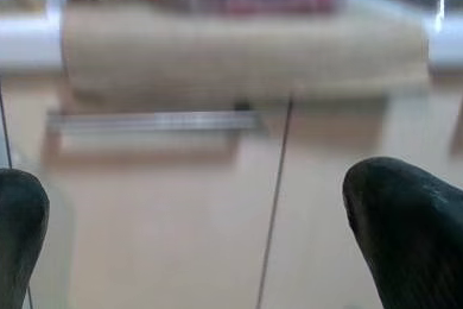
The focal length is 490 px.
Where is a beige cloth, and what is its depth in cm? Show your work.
Position in the image: (128, 51)
Endpoints: (64, 54), (426, 48)
Apparent size = √((426 − 64)² + (54 − 48)²) = 362 px
Real size ≈ 32.7 cm
Distance from the camera = focal length × real size ÷ apparent size = 490 × 32.7 ÷ 362 = 44.3 cm
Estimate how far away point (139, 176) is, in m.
0.503
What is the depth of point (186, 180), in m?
0.513
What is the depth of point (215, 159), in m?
0.505
